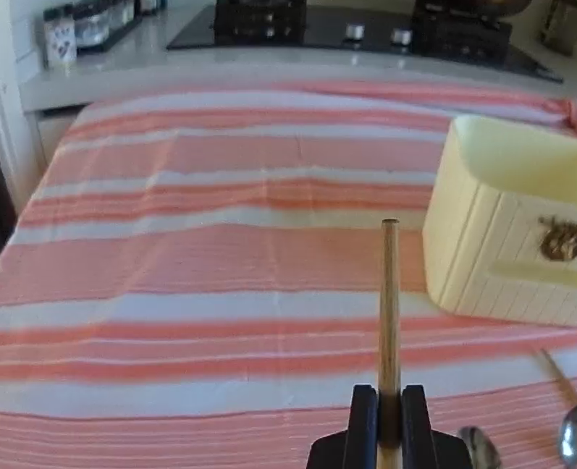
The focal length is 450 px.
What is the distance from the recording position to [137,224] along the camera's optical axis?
0.424 m

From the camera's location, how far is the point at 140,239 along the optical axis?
1.338 ft

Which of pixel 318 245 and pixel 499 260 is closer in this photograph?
pixel 499 260

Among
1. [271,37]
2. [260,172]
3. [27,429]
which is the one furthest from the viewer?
[271,37]

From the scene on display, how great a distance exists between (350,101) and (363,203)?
0.779ft

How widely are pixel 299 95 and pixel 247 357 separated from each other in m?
0.428

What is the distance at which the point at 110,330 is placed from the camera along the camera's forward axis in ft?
1.062

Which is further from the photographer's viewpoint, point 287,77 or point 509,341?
point 287,77

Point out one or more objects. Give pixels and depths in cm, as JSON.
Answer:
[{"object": "cream holder", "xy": [533, 234], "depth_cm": 27.7}, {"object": "striped cloth", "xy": [157, 386], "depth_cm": 28.9}]

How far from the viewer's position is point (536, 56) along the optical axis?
0.892 m

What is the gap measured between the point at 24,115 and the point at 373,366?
2.284ft

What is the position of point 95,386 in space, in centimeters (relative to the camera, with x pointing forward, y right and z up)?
(28.6, -14.3, -10.1)

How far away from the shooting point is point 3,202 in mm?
683

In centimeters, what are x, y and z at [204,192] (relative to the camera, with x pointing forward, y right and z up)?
(46.4, -8.9, 4.4)

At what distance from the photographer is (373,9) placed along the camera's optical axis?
3.476 ft

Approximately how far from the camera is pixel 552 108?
0.644 m

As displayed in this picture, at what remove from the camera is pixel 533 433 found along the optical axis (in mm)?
253

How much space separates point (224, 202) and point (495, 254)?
0.875 ft
